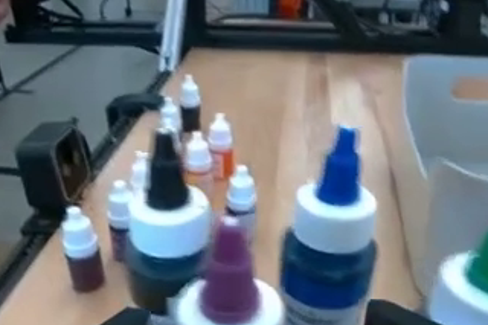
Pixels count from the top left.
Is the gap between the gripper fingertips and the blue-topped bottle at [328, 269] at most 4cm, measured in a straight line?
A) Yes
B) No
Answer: B
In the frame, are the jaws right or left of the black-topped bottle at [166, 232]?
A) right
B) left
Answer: A
